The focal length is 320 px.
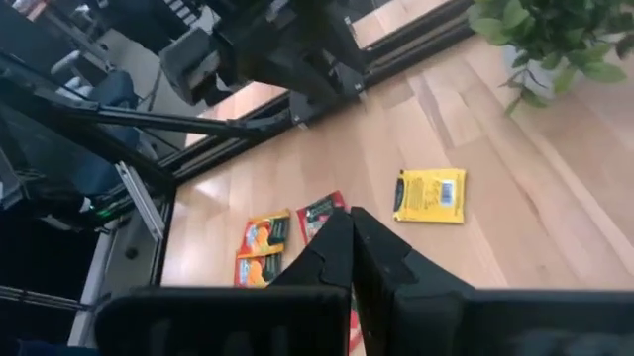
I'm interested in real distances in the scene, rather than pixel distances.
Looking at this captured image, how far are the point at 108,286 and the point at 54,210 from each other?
1.780 meters

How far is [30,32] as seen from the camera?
2.506 m

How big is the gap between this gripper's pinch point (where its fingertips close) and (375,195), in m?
0.293

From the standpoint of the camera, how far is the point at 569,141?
313 mm

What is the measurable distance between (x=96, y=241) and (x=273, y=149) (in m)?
2.441

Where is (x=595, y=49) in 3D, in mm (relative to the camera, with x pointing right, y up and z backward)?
(229, 103, -260)

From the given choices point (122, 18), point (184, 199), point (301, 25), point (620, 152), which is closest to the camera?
point (301, 25)

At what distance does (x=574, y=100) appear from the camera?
1.086 feet

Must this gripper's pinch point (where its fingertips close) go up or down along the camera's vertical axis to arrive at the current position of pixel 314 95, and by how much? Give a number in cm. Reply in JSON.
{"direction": "up", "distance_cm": 8.0}

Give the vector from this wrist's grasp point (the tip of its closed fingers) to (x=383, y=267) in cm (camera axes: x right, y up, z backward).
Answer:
(0.4, -0.1, 4.0)

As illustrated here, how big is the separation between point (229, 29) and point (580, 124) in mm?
340

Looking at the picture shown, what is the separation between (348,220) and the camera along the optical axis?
10.0 cm

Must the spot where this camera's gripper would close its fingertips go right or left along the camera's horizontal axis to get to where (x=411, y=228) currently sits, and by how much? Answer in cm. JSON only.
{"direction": "right", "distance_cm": 9.4}

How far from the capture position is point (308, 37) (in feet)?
0.858

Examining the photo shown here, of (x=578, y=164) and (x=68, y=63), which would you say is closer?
(x=578, y=164)

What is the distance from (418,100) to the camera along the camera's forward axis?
1.435 feet

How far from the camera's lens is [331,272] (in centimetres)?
6.7

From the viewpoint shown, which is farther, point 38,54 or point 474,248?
point 38,54

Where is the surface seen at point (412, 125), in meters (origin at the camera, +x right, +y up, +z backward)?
(0.127, 0.067, -0.420)

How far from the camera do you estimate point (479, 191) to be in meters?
0.333

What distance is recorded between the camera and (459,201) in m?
0.334

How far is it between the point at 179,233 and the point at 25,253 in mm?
2070

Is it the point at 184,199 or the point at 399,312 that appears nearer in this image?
the point at 399,312

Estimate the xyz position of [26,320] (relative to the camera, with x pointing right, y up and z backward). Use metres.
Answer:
(-1.641, -0.824, -1.813)

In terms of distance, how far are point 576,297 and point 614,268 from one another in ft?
0.990

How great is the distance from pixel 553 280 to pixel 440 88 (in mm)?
264

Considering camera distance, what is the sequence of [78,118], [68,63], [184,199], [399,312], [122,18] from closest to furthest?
[399,312] → [78,118] → [184,199] → [122,18] → [68,63]
